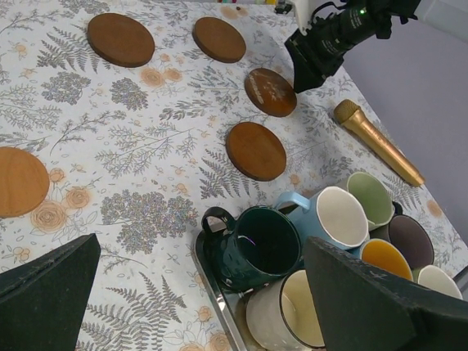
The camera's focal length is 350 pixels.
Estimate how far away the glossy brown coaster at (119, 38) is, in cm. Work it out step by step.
Real size ~ 10.7 cm
Opposite edges: (87, 29), (153, 51)
Apparent size = sqrt((153 - 87)**2 + (51 - 29)**2) = 70 px
Distance from the camera = focal length * real size / apparent size = 350 * 10.7 / 70 = 53.5 cm
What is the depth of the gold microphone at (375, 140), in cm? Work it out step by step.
Real size ~ 23.5 cm
Opposite edges: (339, 104), (420, 185)
Apparent size = sqrt((420 - 339)**2 + (185 - 104)**2) = 115 px
Distance from the camera = focal length * real size / apparent size = 350 * 23.5 / 115 = 71.5 cm
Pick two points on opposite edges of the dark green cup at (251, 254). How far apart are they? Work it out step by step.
Real size ~ 9.6 cm
Opposite edges: (251, 208), (252, 287)
Apparent size = sqrt((252 - 251)**2 + (287 - 208)**2) = 79 px
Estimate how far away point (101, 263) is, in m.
0.412
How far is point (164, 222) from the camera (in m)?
0.467
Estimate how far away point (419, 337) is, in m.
0.070
